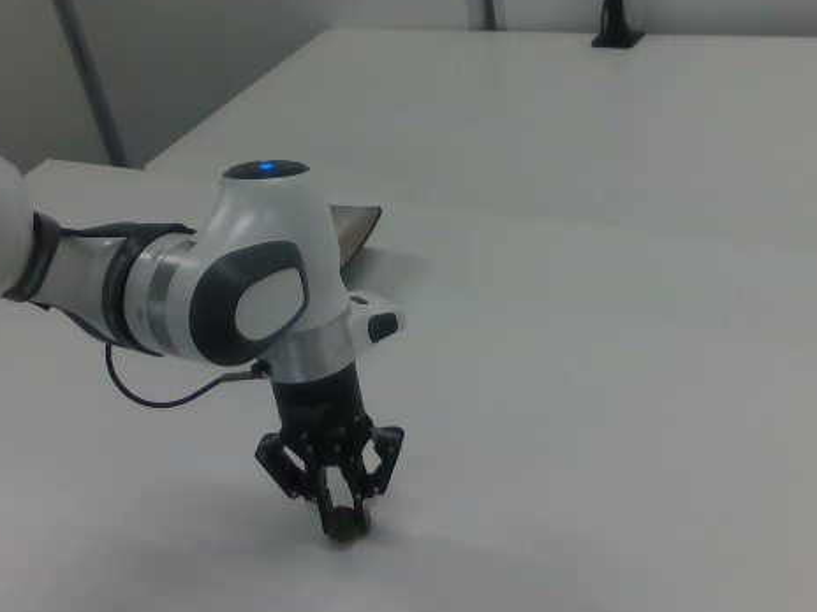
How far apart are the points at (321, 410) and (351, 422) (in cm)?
4.3
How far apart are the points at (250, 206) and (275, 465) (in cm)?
27.0
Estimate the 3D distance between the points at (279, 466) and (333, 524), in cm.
8.3
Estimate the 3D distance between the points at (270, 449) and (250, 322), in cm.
21.8
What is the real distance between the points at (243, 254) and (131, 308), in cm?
9.6
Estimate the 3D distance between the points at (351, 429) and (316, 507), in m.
0.098
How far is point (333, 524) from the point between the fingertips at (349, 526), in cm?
1.5
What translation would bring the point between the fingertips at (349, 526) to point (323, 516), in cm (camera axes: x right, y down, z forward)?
-2.3, -1.3, -1.5
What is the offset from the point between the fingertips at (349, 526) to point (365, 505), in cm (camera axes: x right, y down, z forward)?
1.5, -2.5, -2.3
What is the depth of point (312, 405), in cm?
89.4
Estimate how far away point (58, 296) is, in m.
0.796
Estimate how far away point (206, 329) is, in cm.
76.5
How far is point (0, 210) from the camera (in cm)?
60.6
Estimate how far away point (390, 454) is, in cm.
93.2
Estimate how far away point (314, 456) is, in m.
0.937
